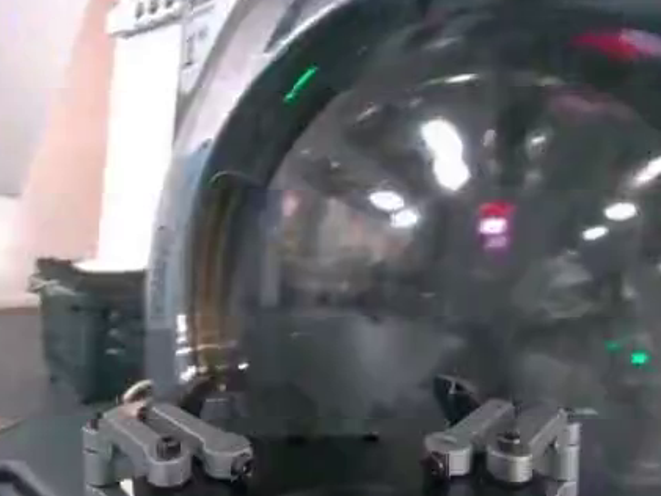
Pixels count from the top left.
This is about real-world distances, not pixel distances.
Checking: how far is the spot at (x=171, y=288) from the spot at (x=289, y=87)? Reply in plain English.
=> The straight-line distance between the spot at (x=171, y=288) and the spot at (x=289, y=87) is 8.0 inches.
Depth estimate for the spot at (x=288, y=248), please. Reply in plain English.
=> The distance between the lens and the spot at (x=288, y=248) is 19.9 inches.
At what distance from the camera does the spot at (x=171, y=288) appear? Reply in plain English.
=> The z-distance from the camera to the spot at (x=171, y=288) is 18.1 inches.
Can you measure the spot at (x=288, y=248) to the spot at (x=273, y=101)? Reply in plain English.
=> The 3D distance between the spot at (x=288, y=248) and the spot at (x=273, y=101) comes to 5.5 inches.
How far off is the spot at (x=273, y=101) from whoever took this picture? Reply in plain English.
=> The spot at (x=273, y=101) has a depth from the camera of 17.7 inches.
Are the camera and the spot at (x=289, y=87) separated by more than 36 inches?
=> no
